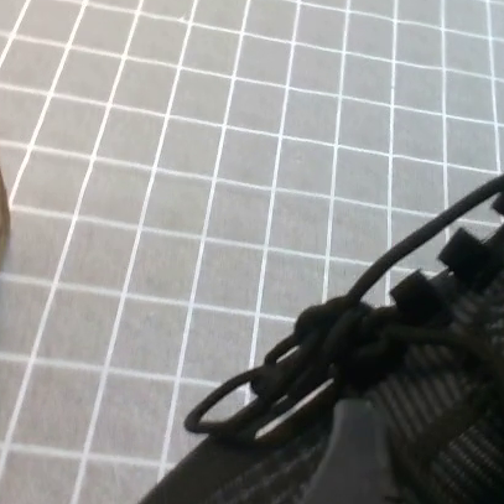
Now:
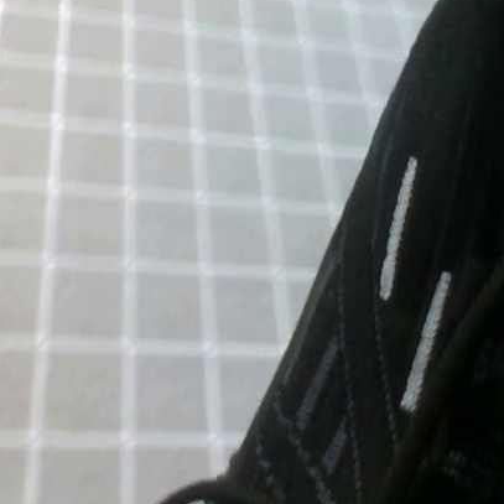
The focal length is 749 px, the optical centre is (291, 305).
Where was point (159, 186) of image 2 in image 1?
[295, 188]
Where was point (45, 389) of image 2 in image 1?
[191, 340]
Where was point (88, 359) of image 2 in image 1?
[226, 321]
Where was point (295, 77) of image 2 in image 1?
[422, 102]
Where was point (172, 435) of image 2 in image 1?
hidden
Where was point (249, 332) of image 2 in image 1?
hidden
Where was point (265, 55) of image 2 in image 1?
[398, 82]
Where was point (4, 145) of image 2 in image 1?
[176, 147]
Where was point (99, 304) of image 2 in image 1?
[238, 278]
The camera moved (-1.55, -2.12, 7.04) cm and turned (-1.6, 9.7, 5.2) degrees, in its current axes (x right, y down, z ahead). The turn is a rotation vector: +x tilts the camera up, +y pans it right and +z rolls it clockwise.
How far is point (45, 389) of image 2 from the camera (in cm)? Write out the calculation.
Match in image 1: (191, 340)
Lens distortion: small
Without the rotation = (191, 340) rotated by (1.6, -9.7, -5.2) degrees = (61, 335)
Shift in y = 335 - 389 = -54 px
Pixels from centre = 335 - 305 = 30 px
Depth = (focal length * move down - pixels from centre * move ahead) / shift = (749 * (-2.12) - 30 * 7.04) / (-54) = (-1587.88 - 211.2) / (-54) = -1799.08 / (-54) = 33.3 cm
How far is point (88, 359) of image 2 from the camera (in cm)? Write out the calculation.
Match in image 1: (226, 321)
Lens distortion: small
Without the rotation = (226, 321) rotated by (1.6, -9.7, -5.2) degrees = (96, 312)
Shift in y = 312 - 359 = -47 px
Pixels from centre = 312 - 305 = 7 px
Depth = (focal length * move down - pixels from centre * move ahead) / shift = (749 * (-2.12) - 7 * 7.04) / (-47) = (-1587.88 - 49.28) / (-47) = -1637.16 / (-47) = 34.8 cm
